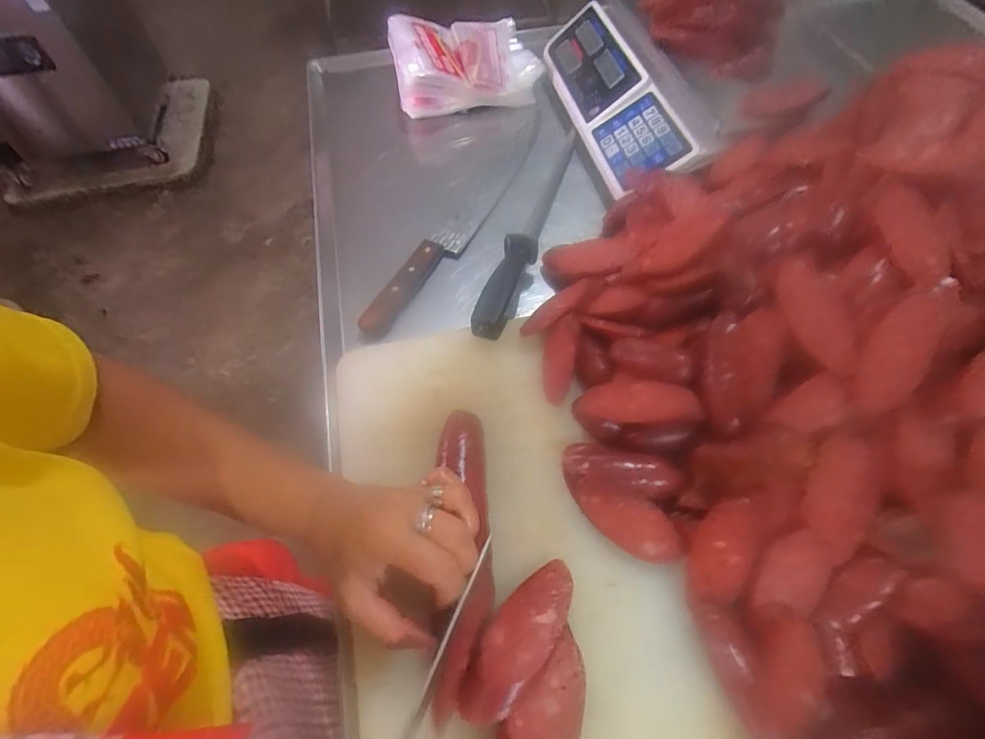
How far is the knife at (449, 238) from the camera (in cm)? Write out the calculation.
Opposite edges: (540, 122), (366, 340)
Real span parallel to the image plane ≈ 33.0 cm
Span in pixels = √((540 − 366)² + (340 − 122)²) = 279 px
Focal length ≈ 460 px
Depth = focal length × real span ÷ span in pixels = 460 × 33.0 ÷ 279 = 54.4 cm
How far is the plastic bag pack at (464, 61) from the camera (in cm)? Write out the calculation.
Opposite edges: (393, 65), (543, 65)
Real span parallel to the image plane ≈ 21.3 cm
Span in pixels = 543 − 393 = 150 px
Depth = focal length × real span ÷ span in pixels = 460 × 21.3 ÷ 150 = 65.3 cm
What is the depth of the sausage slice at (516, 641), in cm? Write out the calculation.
Opposite edges: (563, 561), (469, 721)
Real span parallel to the image plane ≈ 12.1 cm
Span in pixels = √((563 − 469)² + (721 − 561)²) = 186 px
Depth = focal length × real span ÷ span in pixels = 460 × 12.1 ÷ 186 = 29.9 cm
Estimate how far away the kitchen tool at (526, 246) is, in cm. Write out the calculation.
Opposite edges: (574, 129), (482, 338)
Real span parallel to the image plane ≈ 25.1 cm
Span in pixels = √((574 − 482)² + (338 − 129)²) = 228 px
Depth = focal length × real span ÷ span in pixels = 460 × 25.1 ÷ 228 = 50.6 cm
